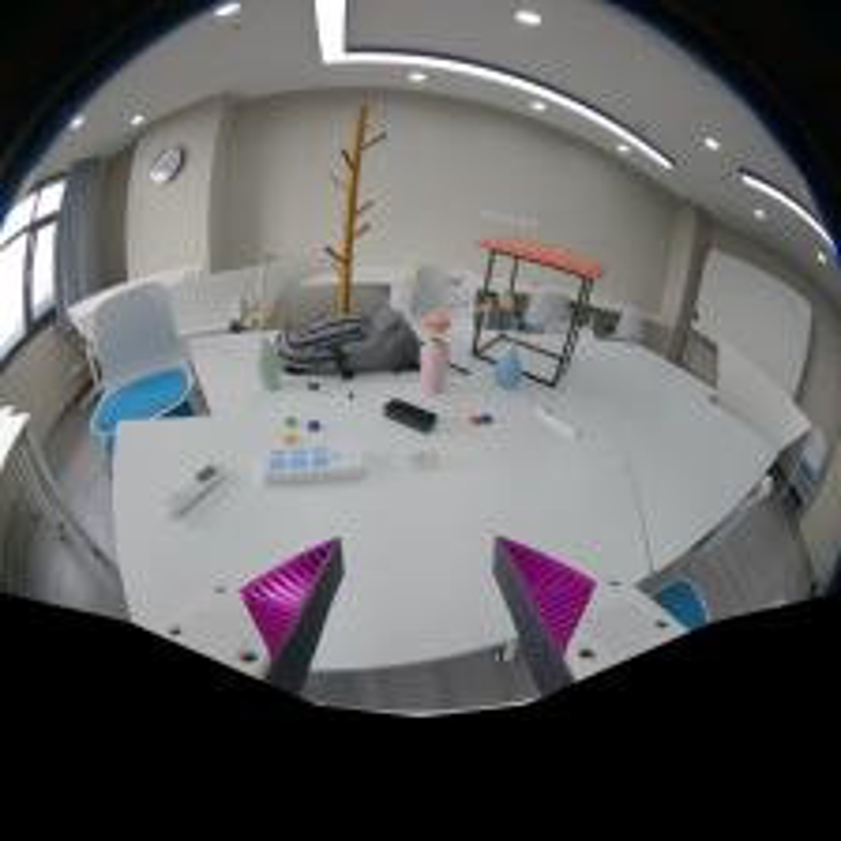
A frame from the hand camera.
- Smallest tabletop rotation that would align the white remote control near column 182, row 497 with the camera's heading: 22°
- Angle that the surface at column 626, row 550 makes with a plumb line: 90°
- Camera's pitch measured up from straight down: 55°
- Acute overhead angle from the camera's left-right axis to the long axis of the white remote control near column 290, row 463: 11°
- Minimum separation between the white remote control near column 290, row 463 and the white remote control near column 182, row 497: 9.2 cm
